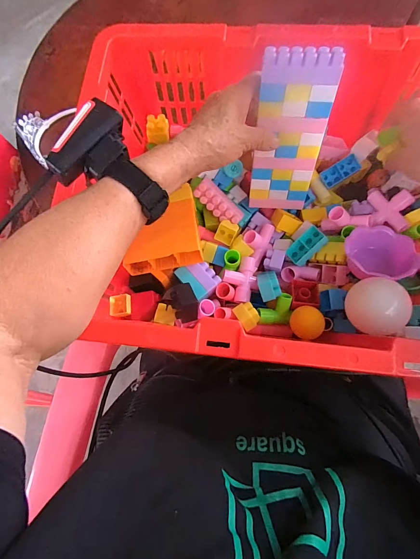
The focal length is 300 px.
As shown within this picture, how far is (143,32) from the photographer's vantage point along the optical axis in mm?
337

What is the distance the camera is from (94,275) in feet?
0.733

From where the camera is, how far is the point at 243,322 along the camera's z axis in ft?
1.111

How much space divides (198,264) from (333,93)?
21.7 cm

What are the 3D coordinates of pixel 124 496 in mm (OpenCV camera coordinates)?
(-51, 132, 181)

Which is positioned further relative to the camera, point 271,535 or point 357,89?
point 357,89

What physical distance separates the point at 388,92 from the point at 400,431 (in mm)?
412

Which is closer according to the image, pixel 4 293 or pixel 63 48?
pixel 4 293

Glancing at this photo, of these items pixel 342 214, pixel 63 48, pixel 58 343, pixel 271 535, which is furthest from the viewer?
pixel 63 48

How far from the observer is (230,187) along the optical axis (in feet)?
1.376

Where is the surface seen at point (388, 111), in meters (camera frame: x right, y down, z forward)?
(0.226, -0.212, 0.378)

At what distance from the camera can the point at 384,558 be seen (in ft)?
0.572

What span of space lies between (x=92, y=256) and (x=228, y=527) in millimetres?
196

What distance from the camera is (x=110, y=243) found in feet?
0.764

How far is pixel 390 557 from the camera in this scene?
175 millimetres

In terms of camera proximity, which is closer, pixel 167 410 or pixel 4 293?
pixel 4 293

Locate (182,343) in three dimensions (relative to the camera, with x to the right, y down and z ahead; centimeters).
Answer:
(-2.2, 5.1, 24.0)

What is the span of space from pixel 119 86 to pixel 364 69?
0.920 ft

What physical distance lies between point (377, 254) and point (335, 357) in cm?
17.0

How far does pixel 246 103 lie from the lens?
283 mm

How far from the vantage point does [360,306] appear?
0.302 m

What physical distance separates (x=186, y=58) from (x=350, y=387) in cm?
45.8

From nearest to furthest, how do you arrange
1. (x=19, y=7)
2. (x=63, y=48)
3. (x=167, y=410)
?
(x=167, y=410) → (x=63, y=48) → (x=19, y=7)
